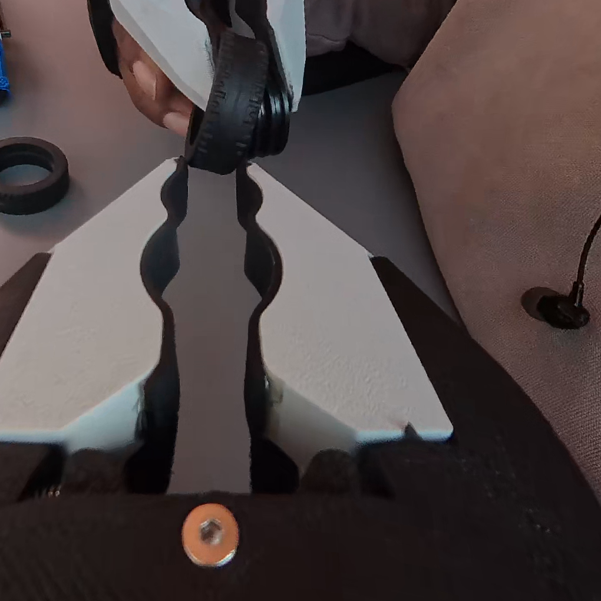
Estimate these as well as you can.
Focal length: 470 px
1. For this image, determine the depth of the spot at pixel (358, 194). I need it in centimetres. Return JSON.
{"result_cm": 28}
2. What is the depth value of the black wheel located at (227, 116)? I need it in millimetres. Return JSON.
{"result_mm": 120}
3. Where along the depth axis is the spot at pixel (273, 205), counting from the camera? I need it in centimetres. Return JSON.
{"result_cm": 11}
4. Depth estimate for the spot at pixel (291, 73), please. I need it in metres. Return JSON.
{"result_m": 0.13}
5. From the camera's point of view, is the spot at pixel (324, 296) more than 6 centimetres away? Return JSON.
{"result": true}
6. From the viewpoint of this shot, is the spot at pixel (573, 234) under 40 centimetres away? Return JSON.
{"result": true}
